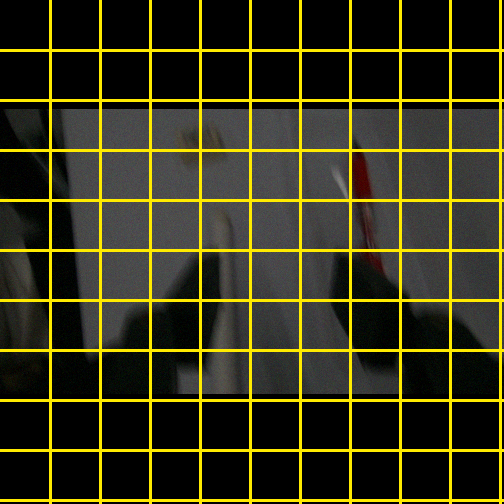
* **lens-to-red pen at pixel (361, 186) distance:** 17.6 centimetres
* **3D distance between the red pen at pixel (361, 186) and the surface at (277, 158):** 6.9 centimetres
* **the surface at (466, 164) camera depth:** 18.9 centimetres
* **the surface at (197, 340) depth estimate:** 7.3 centimetres
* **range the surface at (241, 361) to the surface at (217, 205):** 10.9 centimetres
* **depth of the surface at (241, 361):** 15.3 centimetres
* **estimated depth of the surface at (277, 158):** 20.5 centimetres
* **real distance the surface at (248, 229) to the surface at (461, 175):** 15.9 centimetres
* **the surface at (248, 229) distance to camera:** 18.4 centimetres
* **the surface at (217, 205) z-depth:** 19.3 centimetres
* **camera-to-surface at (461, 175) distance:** 18.6 centimetres
